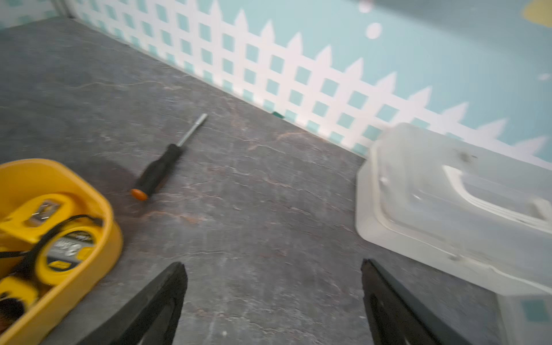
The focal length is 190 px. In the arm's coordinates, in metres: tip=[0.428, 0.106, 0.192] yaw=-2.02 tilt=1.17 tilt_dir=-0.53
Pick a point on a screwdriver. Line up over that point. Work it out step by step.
Screwdriver: at (154, 176)
Where the gripper would land: (244, 314)
Error right in the image ≈ -0.149 m
Error up in the image ≈ 0.149 m
Image right, in the arm's axes = (cos(yaw), sin(yaw)) = (cos(-2.02), sin(-2.02)) = (-0.434, -0.901)
Image up, in the arm's axes = (-sin(yaw), cos(yaw)) = (0.901, -0.434)
Move = error right × image right + error up × image up = -0.149 × (-0.434, -0.901) + 0.149 × (0.901, -0.434) = (0.199, 0.070) m
Target = tip + move = (0.428, 0.106) + (0.199, 0.070) = (0.627, 0.176) m
Distance to move = √(0.199² + 0.070²) = 0.211 m
Lined up before moving (within 0.02 m)? 0.211 ≥ 0.02, so no
